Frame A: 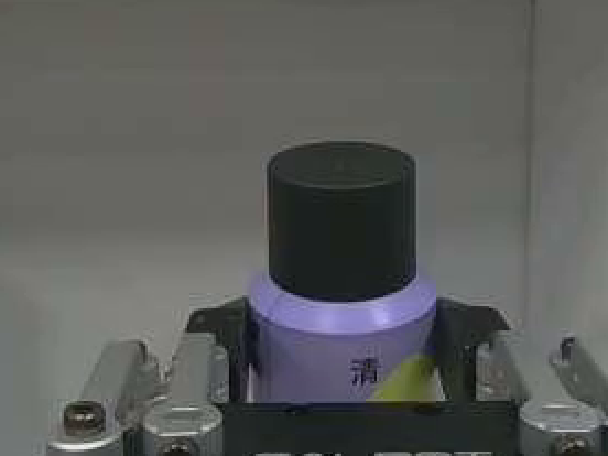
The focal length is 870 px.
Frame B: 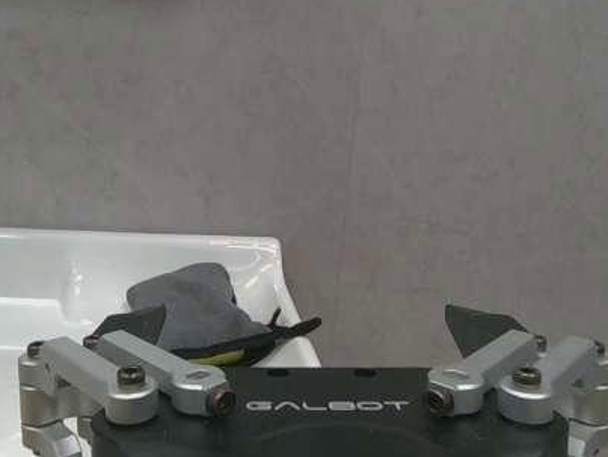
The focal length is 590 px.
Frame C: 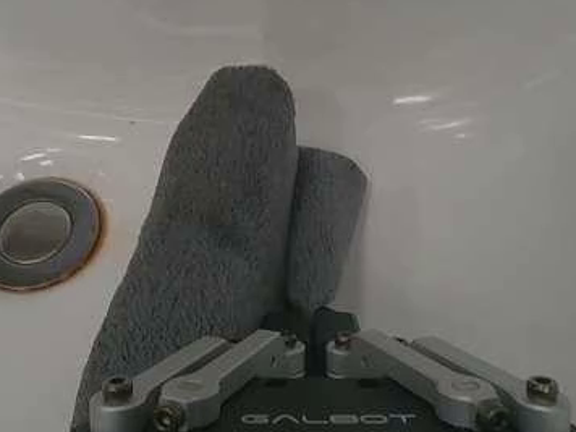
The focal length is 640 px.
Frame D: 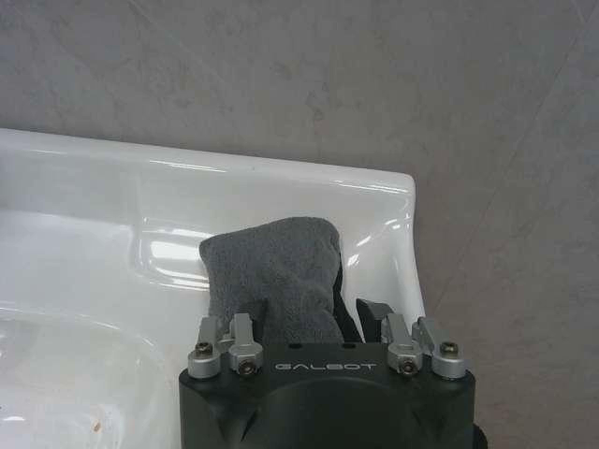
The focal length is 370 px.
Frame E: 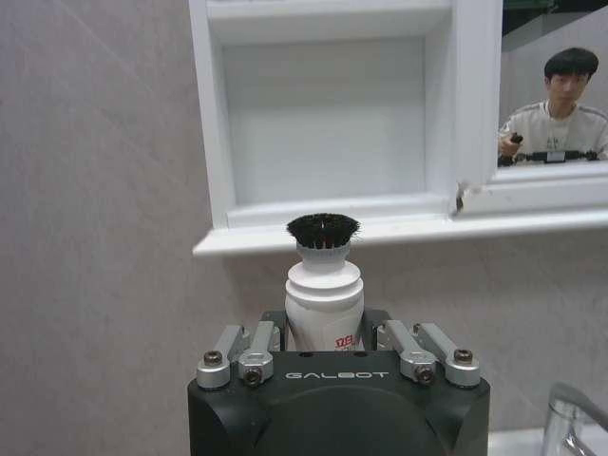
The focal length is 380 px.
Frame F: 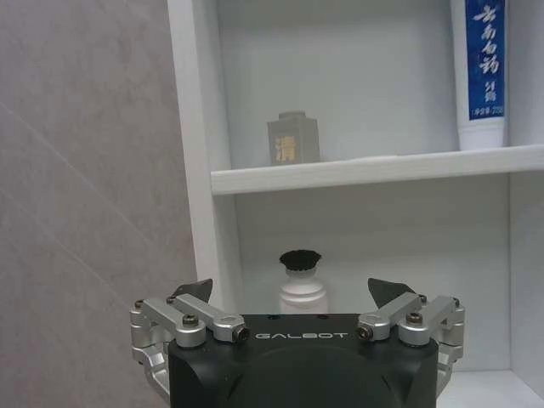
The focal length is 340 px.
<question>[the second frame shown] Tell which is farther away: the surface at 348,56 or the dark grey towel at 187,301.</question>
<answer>surface at 348,56</answer>
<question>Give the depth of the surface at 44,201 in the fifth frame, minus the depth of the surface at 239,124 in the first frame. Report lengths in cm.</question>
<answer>19.2</answer>
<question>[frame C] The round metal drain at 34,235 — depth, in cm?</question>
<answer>28.1</answer>
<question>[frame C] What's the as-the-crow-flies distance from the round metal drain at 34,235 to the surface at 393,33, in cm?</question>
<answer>18.0</answer>
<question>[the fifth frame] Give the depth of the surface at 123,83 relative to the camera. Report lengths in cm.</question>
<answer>47.1</answer>
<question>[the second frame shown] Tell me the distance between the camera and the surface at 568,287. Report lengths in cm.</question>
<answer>76.6</answer>
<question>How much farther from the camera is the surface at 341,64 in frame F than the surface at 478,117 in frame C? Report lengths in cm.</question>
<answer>5.9</answer>
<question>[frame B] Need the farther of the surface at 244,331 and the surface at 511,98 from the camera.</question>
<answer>surface at 511,98</answer>
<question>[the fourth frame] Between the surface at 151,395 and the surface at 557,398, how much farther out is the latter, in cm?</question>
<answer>29.4</answer>
